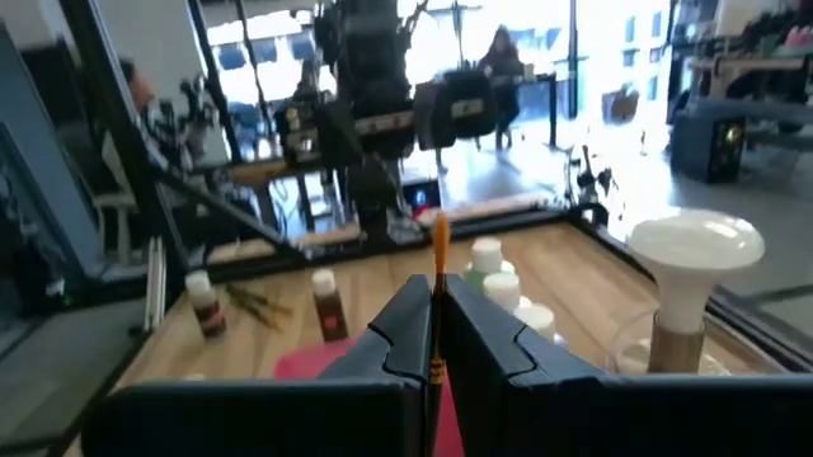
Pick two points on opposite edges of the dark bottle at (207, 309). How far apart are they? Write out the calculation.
Real size ≈ 9.3 cm
Endpoints: (194, 272), (217, 335)
Size in the image = √((217 - 194)² + (335 - 272)²) = 67 px
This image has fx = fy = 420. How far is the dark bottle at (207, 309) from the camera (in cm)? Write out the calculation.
Depth = focal length × real size / size in the image = 420 × 9.3 / 67 = 58.3 cm
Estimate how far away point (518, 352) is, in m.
0.065
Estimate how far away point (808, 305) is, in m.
1.715
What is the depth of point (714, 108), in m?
3.079
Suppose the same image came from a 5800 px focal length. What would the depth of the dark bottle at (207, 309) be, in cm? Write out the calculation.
Depth = focal length × real size / size in the image = 5800 × 9.3 / 67 = 805.1 cm
